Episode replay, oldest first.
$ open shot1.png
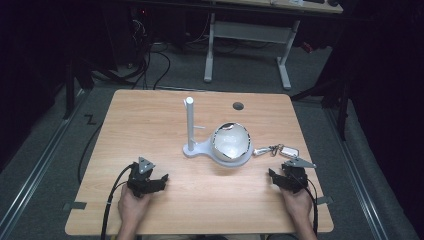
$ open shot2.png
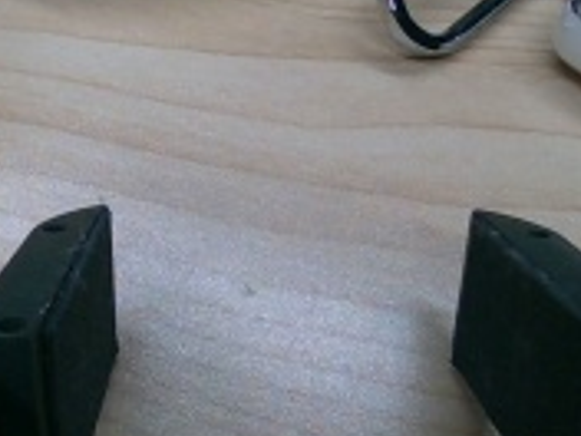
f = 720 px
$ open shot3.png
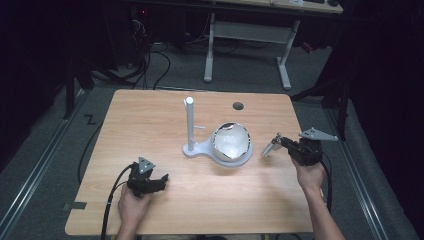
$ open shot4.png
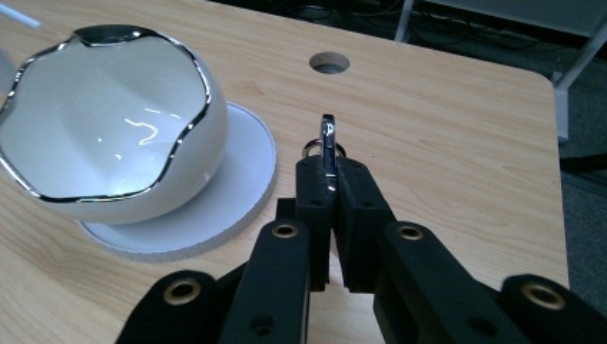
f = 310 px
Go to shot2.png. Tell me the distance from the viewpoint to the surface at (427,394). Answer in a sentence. In camera coordinates, the surface at (427,394) has a depth of 0.106 m.
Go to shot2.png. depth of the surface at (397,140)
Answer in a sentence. Relative to the camera, the surface at (397,140) sits at a depth of 0.130 m.
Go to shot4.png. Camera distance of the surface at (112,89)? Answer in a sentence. From the lens, the surface at (112,89) is about 0.241 m away.
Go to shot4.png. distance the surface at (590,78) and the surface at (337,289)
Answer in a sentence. The Euclidean distance from the surface at (590,78) to the surface at (337,289) measures 1.824 m.
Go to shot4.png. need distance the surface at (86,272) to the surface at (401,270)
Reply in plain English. Straight-line distance, the surface at (86,272) to the surface at (401,270): 0.238 m.
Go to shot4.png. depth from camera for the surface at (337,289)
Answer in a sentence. The estimated depth of the surface at (337,289) from the camera is 0.209 m.
